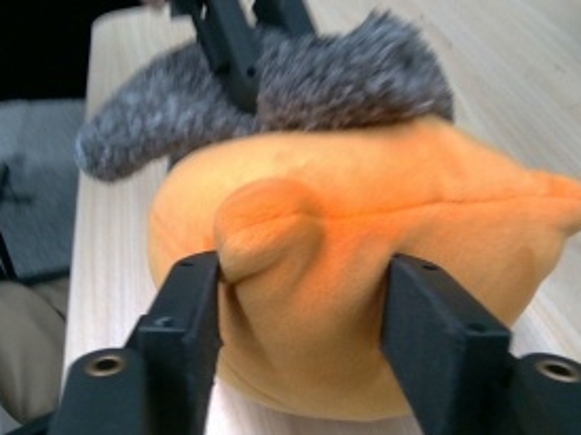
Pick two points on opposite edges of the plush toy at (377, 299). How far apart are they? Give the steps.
Actual size ≈ 8.3 cm
Edge pixels: (361, 131), (389, 417)
Apparent size = √((389 - 361)² + (417 - 131)²) = 287 px
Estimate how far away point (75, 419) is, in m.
0.056
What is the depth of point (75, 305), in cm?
23.4
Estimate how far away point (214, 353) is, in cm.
9.0
